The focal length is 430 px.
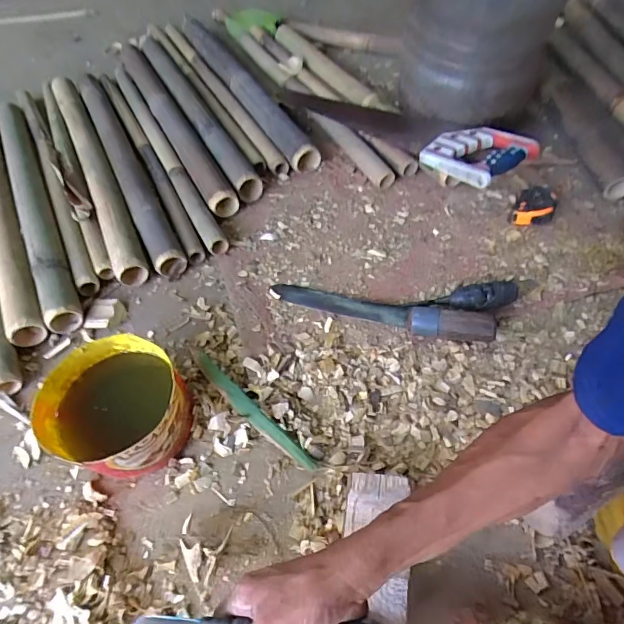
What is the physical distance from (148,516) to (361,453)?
0.850ft

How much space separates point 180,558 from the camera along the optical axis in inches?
18.58

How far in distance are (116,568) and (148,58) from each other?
1.129 metres

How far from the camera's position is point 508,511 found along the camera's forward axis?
31.7 cm

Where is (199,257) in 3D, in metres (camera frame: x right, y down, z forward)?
(-0.182, -0.088, 0.687)

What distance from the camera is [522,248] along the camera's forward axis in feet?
2.118

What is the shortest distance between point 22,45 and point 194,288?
3.438 ft

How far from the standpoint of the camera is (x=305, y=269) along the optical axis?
664 mm

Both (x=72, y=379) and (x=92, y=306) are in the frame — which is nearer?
(x=72, y=379)

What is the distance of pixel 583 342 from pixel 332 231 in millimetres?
394

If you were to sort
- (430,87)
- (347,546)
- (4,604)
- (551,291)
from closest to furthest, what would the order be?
1. (347,546)
2. (4,604)
3. (551,291)
4. (430,87)

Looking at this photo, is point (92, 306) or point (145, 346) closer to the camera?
point (145, 346)

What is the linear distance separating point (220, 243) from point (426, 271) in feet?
1.056

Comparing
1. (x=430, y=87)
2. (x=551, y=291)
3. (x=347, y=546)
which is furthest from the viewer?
(x=430, y=87)

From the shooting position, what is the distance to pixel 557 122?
75.2cm

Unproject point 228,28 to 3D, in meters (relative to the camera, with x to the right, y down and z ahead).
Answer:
(-0.244, -0.830, 1.247)

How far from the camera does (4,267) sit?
2.139ft

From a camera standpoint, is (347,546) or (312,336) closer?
(347,546)

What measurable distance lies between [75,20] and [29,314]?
1.121 metres

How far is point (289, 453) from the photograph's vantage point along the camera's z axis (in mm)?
516

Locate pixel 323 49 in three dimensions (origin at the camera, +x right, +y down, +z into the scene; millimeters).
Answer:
(29, -675, 1097)

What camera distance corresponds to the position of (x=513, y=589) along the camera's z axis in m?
0.437

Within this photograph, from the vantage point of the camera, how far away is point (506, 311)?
0.598m
